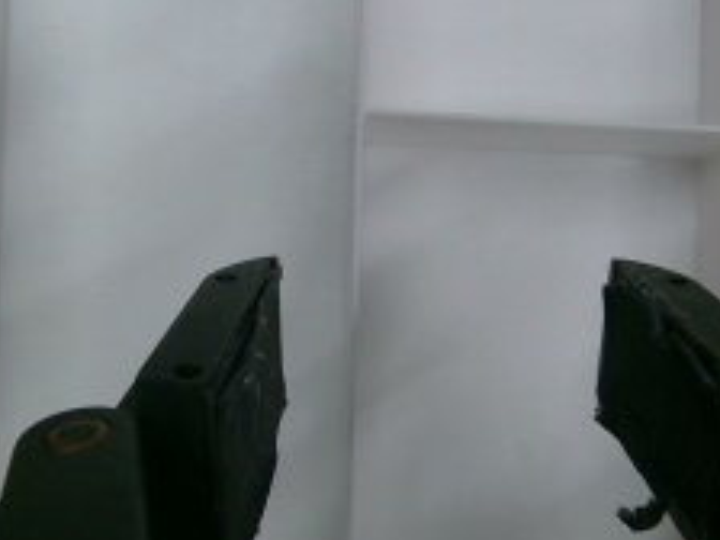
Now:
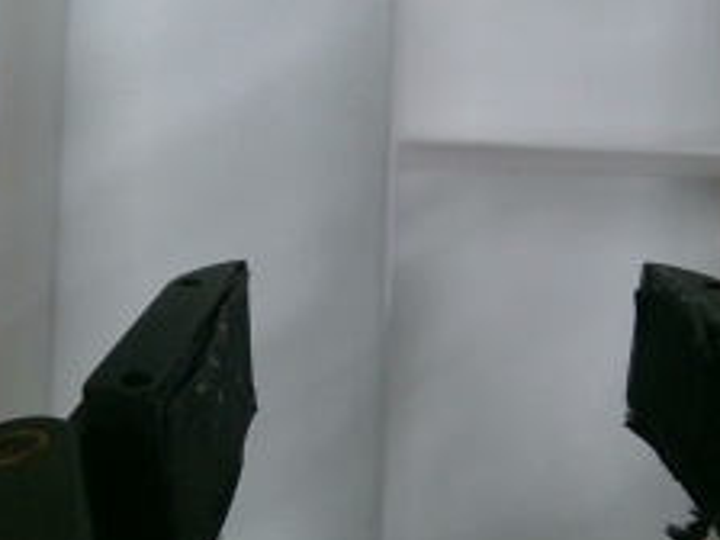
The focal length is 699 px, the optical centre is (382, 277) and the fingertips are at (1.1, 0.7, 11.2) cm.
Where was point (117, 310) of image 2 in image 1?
[67, 299]
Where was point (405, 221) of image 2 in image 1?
[373, 205]
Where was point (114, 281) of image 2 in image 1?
[65, 267]
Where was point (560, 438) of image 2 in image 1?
[530, 427]
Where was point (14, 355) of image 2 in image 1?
out of view
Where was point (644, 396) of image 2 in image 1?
[611, 388]
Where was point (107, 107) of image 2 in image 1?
[55, 84]
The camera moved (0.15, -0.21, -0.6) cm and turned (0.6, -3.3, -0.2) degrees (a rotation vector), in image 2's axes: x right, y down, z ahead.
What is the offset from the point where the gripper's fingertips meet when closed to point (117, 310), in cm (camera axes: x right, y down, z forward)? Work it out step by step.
Same point in image 1: (67, 299)
Lens distortion: small
Corrected for the turn = (67, 299) rotated by (-0.6, 3.3, 0.2) degrees = (114, 305)
Shift in y = 305 − 310 = -5 px, too small to triangulate
Depth by eye ≈ 15.3 cm
Right of the camera = (x − centre x) × depth / focal length = (117 − 382) × 15.3 / 699 = -5.8 cm
Down from the camera = (y − centre y) × depth / focal length = (310 − 277) × 15.3 / 699 = 0.7 cm
Offset = (right, down, depth) − fingertips = (-5.8, 0.7, 15.3) − (1.1, 0.7, 11.2) = (-6.9, 0.0, 4.1) cm
Is that point where the fingertips would close? no
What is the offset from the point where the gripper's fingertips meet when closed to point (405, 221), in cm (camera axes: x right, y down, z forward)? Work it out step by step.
Same point in image 1: (373, 205)
Lens distortion: small
Corrected for the turn = (373, 205) rotated by (-0.6, 3.3, 0.2) degrees = (414, 212)
Shift in x = 414 − 405 = 9 px, too small to triangulate
Depth by eye ≈ 15.3 cm
Right of the camera = (x − centre x) × depth / focal length = (405 − 382) × 15.3 / 699 = 0.5 cm
Down from the camera = (y − centre y) × depth / focal length = (221 − 277) × 15.3 / 699 = -1.2 cm
Offset = (right, down, depth) − fingertips = (0.5, -1.2, 15.3) − (1.1, 0.7, 11.2) = (-0.6, -1.9, 4.1) cm
Is that point where the fingertips would close? no
